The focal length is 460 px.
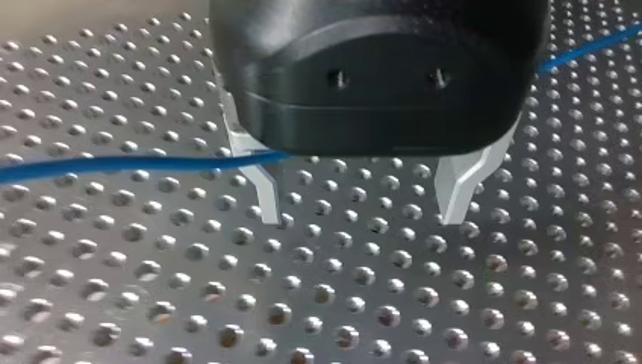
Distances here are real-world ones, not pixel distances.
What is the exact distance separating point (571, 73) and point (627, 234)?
0.132 m

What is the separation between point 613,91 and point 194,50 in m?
0.274

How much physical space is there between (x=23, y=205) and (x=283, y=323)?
0.406 feet

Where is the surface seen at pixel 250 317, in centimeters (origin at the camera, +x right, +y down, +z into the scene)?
(-3.0, 4.8, 18.1)

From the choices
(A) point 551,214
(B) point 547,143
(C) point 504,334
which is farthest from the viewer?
(B) point 547,143

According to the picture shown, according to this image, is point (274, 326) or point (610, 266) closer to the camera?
point (274, 326)

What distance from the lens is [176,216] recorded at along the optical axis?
8.09 inches

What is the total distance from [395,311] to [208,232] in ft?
0.288

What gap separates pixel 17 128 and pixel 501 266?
24.0 cm

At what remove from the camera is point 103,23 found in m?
0.283

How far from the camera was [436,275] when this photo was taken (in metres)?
0.206

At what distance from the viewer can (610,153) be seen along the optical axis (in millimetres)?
270

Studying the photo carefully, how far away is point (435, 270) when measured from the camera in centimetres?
20.8

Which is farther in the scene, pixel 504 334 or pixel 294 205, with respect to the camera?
pixel 294 205

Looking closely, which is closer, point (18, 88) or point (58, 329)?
point (58, 329)

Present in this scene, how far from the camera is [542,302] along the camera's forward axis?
203 mm

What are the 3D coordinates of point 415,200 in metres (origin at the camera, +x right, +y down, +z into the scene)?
(0.044, 0.002, 0.229)

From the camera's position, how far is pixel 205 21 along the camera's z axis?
0.297 meters

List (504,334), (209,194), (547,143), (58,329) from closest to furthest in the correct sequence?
(58,329) < (504,334) < (209,194) < (547,143)

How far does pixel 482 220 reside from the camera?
227 millimetres

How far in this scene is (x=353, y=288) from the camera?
7.68 inches

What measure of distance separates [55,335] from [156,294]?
3.7cm

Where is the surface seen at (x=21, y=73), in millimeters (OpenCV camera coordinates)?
(-163, -66, 247)
